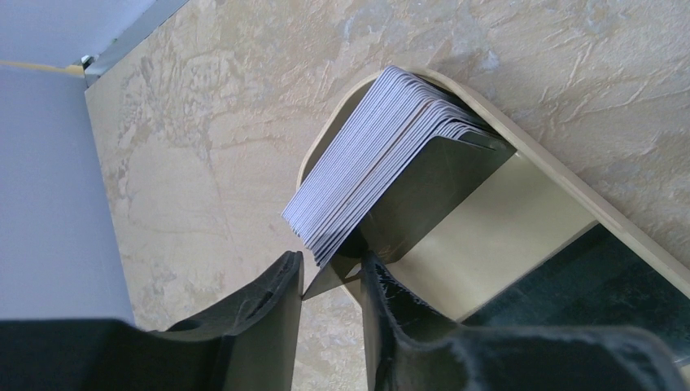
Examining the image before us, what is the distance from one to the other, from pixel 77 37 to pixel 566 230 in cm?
46.0

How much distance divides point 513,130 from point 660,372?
122 mm

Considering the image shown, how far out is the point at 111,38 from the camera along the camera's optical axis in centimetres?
34.8

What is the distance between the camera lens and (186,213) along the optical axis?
31.9 cm

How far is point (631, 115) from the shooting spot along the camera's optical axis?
0.131 metres

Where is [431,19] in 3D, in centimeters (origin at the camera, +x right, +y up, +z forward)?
(3.9, 8.7, 16.8)

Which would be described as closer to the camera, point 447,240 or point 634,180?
point 634,180

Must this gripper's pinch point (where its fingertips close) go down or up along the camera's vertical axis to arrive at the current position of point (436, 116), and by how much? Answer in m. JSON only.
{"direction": "up", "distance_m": 0.051}

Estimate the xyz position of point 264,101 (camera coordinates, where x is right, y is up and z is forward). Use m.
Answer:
(-0.059, 0.067, 0.240)

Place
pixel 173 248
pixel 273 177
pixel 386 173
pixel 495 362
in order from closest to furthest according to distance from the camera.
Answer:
pixel 495 362
pixel 386 173
pixel 273 177
pixel 173 248

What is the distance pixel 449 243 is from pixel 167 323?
0.336m

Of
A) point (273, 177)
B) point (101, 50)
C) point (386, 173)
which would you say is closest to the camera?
point (386, 173)

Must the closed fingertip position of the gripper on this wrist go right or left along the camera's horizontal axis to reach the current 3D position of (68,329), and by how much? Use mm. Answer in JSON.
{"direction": "left", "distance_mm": 18}

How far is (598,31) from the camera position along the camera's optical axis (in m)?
0.133

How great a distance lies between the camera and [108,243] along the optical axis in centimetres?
44.4

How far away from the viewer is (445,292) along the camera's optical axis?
7.25 inches

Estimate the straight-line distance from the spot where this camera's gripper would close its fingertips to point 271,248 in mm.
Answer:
123

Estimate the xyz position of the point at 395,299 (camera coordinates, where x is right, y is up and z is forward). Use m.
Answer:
(0.012, -0.026, 0.091)

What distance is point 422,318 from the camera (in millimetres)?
77

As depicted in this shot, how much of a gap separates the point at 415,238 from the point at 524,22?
108mm

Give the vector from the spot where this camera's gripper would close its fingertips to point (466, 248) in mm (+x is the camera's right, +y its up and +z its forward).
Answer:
(66, 0, 26)

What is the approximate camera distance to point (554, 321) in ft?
0.505

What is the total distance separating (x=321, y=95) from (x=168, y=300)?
28.6 cm

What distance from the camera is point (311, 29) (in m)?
0.210

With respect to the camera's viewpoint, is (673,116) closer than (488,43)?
Yes

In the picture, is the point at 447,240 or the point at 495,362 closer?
the point at 495,362

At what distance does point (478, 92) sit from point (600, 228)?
0.077m
